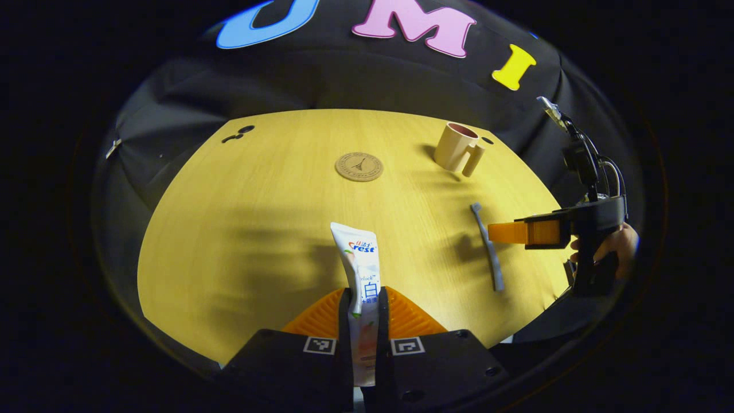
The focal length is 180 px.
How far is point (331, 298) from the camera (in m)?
0.110
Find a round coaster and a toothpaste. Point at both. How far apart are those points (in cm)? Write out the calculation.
Round coaster: pixel (359, 166), depth ≈ 33.6 cm
Toothpaste: pixel (362, 269), depth ≈ 12.6 cm
Gap across the image ≈ 14.3 cm
Depth gap = 33.6 - 12.6 = 21.0 cm
Total distance = √(gap across the image² + depth gap²) = √(14.3² + 21.0²) = 25.4 cm
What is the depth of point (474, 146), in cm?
30.9
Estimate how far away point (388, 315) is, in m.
0.090
